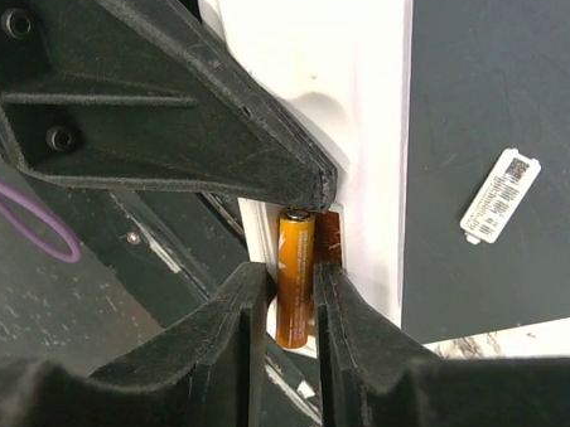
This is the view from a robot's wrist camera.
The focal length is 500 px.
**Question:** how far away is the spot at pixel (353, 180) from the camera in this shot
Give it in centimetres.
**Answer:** 11.6

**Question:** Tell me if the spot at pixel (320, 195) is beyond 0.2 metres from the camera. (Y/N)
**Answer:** N

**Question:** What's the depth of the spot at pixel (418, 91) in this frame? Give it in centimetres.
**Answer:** 29.6

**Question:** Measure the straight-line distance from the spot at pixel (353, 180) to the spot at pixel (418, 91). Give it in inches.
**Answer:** 8.0

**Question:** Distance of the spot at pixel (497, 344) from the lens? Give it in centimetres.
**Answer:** 37.5

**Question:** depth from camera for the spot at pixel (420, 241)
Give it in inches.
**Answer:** 12.8

